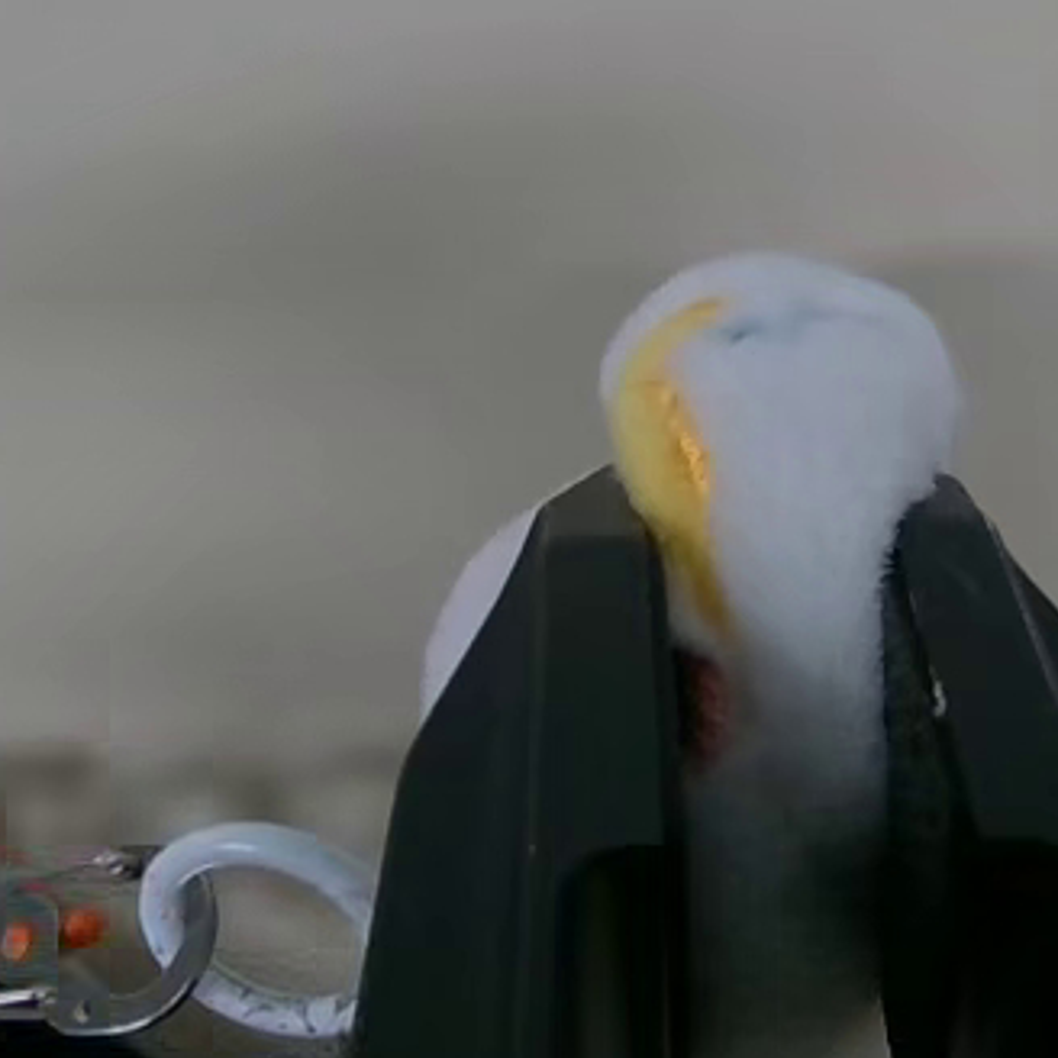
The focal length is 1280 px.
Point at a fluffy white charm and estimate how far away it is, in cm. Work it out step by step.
Pixel: (778, 388)
Edges: (762, 256), (863, 1027)
Apparent size = sqrt((863 - 762)**2 + (1027 - 256)**2) = 778 px
Physical size ~ 4.8 cm
Depth = focal length * physical size / apparent size = 1280 * 4.8 / 778 = 7.9 cm
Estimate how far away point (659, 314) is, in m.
0.09
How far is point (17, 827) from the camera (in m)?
0.13
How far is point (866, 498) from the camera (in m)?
0.07
